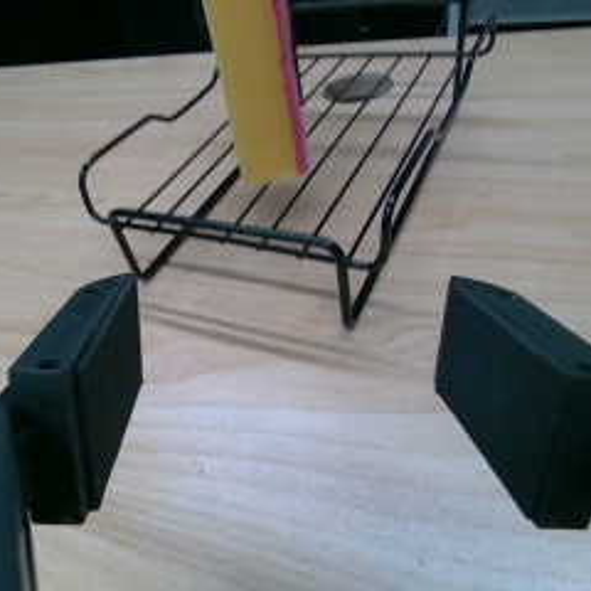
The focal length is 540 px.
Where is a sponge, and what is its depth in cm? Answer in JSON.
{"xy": [269, 97], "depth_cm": 21.4}
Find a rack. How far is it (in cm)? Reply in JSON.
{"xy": [368, 89], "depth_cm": 37.1}
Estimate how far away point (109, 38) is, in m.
1.216
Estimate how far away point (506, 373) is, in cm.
8.0
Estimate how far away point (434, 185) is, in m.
0.275
